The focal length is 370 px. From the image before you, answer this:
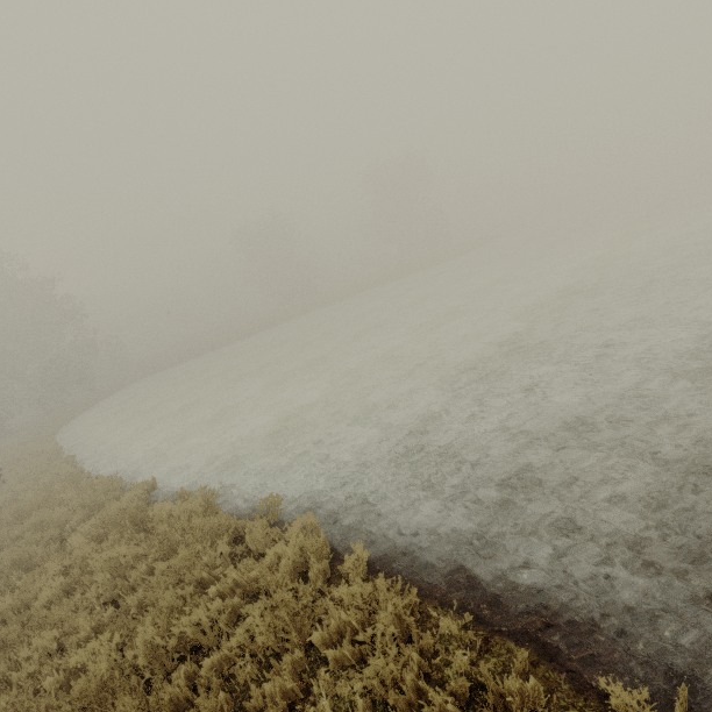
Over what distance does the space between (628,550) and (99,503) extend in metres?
11.4

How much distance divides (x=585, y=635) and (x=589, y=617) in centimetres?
21

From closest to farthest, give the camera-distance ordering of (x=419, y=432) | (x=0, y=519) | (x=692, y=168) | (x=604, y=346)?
(x=419, y=432)
(x=604, y=346)
(x=0, y=519)
(x=692, y=168)

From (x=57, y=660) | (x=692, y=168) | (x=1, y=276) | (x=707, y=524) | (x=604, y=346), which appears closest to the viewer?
(x=707, y=524)

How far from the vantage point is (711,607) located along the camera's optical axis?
328 centimetres

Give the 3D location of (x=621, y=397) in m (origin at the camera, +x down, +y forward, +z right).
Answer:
(0.74, 6.66, 4.73)

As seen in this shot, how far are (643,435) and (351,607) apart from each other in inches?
190

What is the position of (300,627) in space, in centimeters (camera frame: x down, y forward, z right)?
(306, 414, -62)

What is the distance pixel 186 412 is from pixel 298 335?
46.2ft

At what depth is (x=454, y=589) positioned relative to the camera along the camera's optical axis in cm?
420

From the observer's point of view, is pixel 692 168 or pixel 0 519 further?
pixel 692 168

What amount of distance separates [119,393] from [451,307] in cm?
3425

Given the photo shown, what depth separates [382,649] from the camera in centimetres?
348

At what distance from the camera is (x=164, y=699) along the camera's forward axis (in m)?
3.66

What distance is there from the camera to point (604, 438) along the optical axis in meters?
5.82

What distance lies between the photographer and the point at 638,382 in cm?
693

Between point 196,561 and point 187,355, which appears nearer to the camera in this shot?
point 196,561

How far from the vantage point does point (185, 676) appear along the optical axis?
4.15m

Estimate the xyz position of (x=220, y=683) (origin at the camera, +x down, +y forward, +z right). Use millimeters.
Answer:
(3564, 3984, -1476)

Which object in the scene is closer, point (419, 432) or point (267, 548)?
point (267, 548)

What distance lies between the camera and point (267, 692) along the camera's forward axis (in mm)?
3572

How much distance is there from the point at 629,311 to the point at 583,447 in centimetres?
656
